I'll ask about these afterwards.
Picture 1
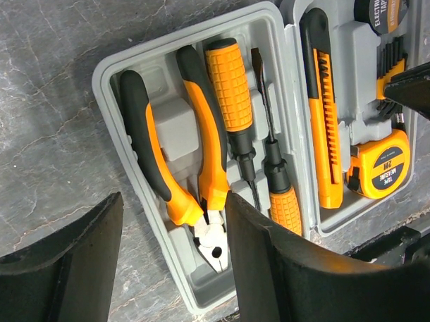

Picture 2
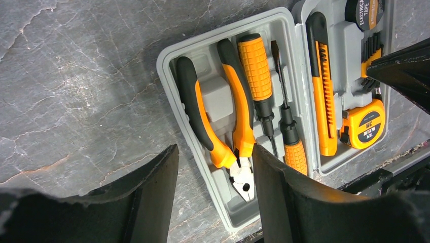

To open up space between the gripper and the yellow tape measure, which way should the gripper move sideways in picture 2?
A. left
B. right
A
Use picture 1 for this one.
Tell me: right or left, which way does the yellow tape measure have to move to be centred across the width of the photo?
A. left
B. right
A
